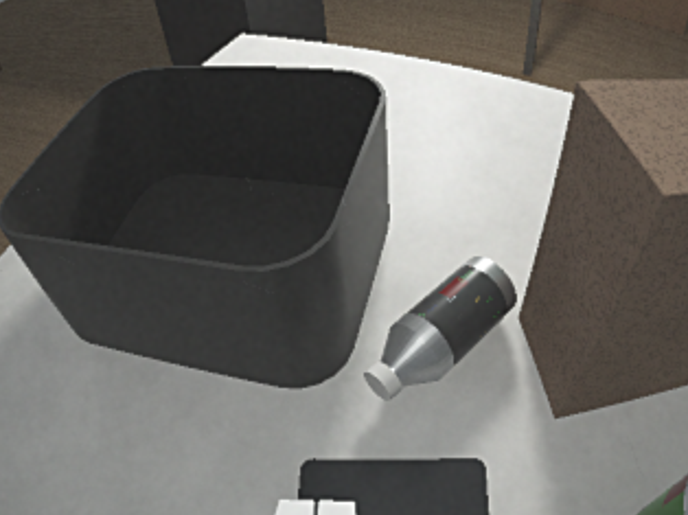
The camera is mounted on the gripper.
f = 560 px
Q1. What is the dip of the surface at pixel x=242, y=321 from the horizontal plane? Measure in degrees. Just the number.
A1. 90

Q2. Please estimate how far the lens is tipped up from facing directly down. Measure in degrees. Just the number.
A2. 42

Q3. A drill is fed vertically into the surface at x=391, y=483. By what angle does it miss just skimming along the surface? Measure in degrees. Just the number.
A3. 90

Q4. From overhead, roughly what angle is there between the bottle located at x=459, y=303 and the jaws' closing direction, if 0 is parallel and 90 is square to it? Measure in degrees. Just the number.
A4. 44

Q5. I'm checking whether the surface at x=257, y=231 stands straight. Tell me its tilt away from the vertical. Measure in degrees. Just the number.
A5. 90

